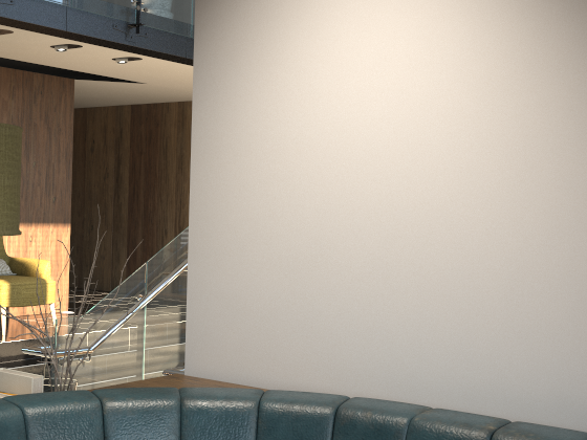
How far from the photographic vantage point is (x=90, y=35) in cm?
788

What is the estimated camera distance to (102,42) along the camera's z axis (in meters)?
8.14

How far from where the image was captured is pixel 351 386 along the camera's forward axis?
2197mm

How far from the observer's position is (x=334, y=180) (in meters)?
2.23

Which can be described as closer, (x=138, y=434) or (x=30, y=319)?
(x=138, y=434)

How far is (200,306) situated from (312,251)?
15.3 inches

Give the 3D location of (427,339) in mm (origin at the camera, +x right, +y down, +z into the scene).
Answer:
(298, 268, 2085)

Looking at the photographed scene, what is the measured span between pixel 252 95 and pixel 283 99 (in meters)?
0.10

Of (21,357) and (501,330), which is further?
(21,357)

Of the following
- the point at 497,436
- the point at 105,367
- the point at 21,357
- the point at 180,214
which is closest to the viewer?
the point at 497,436

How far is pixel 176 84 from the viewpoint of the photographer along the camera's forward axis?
429 inches

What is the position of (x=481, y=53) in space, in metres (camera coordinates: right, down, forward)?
(0.41, -0.36, 2.02)

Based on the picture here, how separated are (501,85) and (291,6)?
60cm

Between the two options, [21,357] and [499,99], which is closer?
[499,99]

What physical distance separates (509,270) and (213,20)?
3.42ft

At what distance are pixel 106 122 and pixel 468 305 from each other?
12.0 m

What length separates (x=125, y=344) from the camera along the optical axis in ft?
19.8

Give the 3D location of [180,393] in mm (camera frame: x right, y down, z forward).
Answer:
(-252, 387, 2074)

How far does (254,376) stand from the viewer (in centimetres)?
236

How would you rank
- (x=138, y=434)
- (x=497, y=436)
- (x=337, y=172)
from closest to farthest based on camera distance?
(x=497, y=436)
(x=138, y=434)
(x=337, y=172)

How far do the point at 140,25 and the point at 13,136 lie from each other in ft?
19.6

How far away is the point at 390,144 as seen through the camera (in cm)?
214

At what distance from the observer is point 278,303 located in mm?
2322
